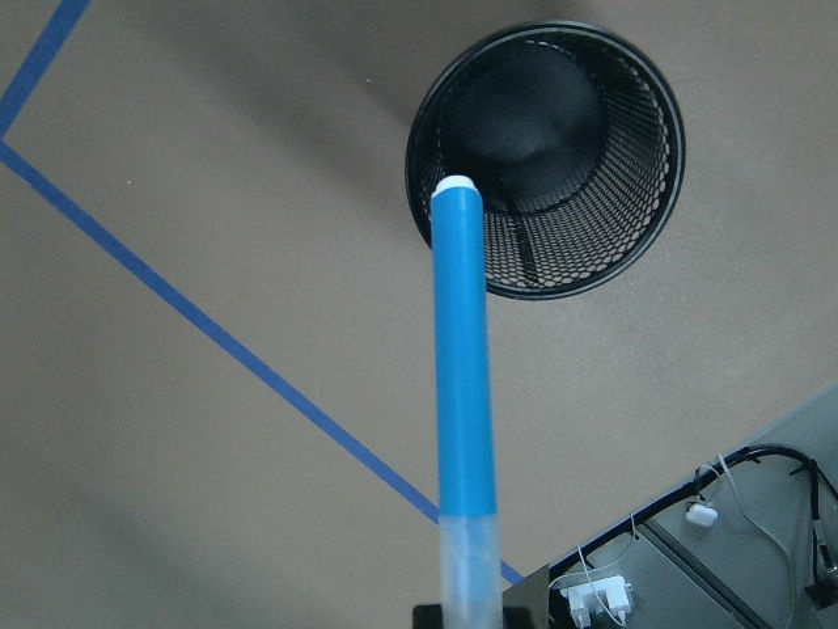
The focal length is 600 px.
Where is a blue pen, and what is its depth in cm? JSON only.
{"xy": [469, 549], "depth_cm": 14.4}
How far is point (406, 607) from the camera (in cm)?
42.4
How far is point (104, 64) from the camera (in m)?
0.289
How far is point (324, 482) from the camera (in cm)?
38.5
